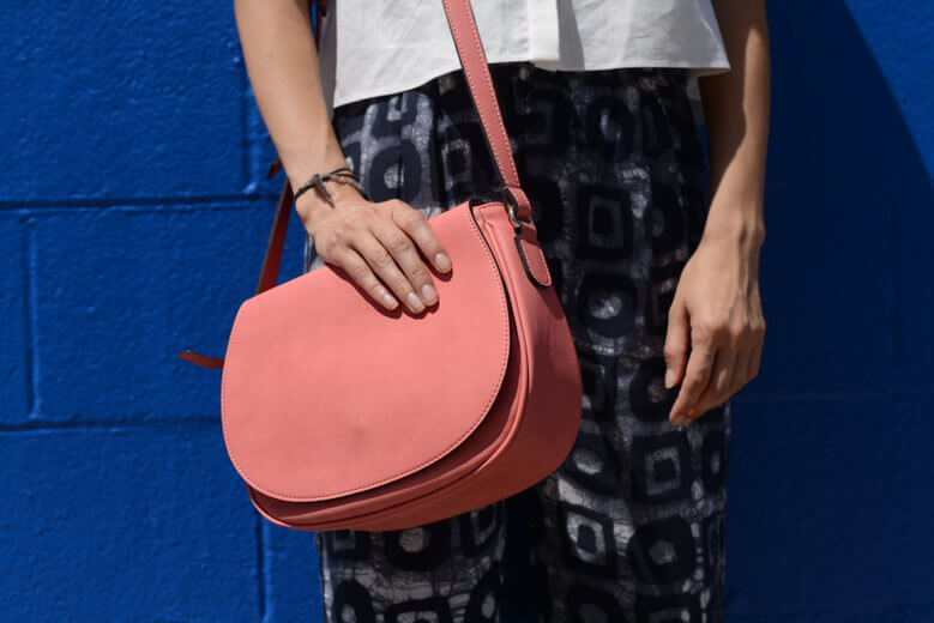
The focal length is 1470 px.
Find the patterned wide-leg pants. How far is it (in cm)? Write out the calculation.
Position in the image: (616, 322)
Edge pixels: (559, 73), (564, 620)
Size in the image = √((564 - 559)² + (620 - 73)²) = 547 px
Physical size ≈ 47.0 cm
Distance from the camera = focal length × physical size / size in the image = 1470 × 47.0 / 547 = 126.3 cm
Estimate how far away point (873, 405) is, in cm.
173.7
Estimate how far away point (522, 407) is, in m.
1.101
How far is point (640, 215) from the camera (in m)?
1.258
